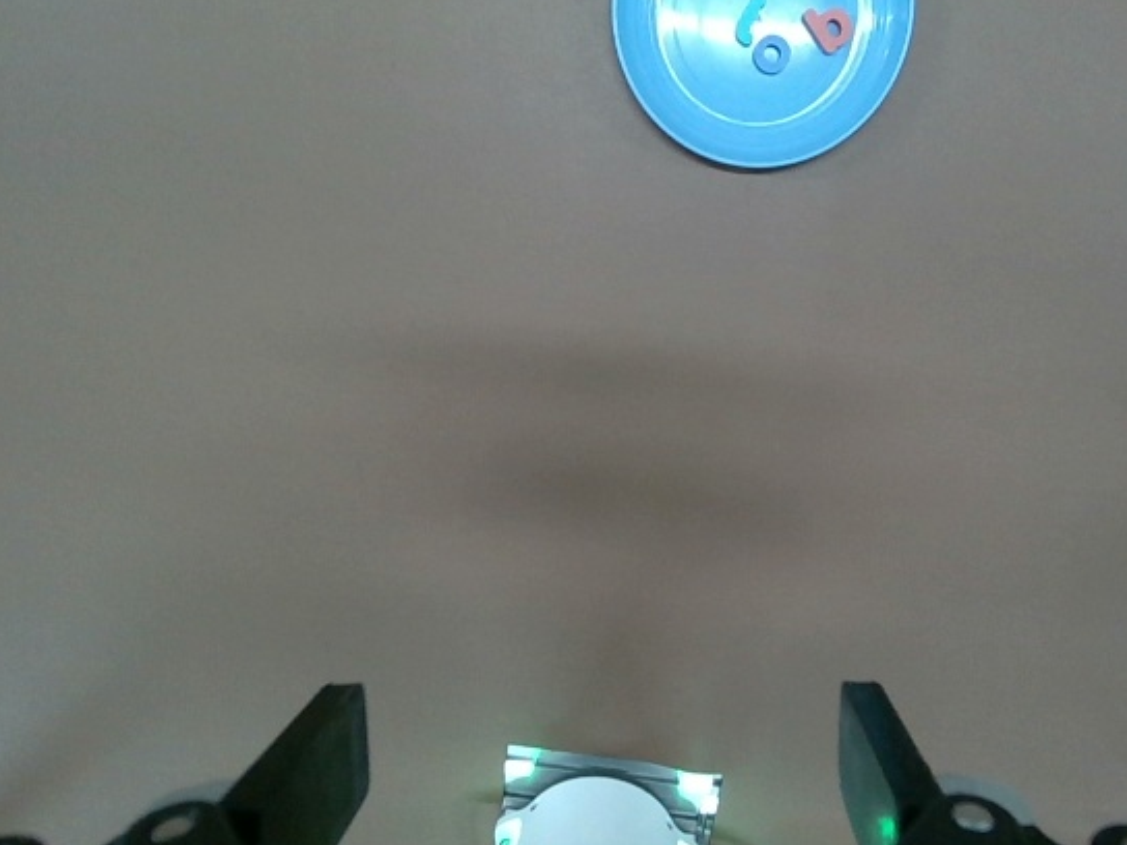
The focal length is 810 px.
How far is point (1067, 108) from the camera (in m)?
0.558
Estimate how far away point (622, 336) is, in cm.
60.7
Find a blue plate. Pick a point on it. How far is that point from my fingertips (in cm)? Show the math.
Where the fingertips would meet: at (606, 699), depth ≈ 16.4 cm
Blue plate: at (763, 3), depth ≈ 53.5 cm
Ahead = object depth − fingertip depth = 53.5 − 16.4 = 37.1 cm
Right of the fingertips ≈ 8.2 cm
Down from the fingertips ≈ -32.6 cm
Total distance = √(ahead² + right² + down²) = √(37.1² + 8.2² + (-32.6)²) = 50.1 cm
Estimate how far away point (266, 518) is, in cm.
65.4
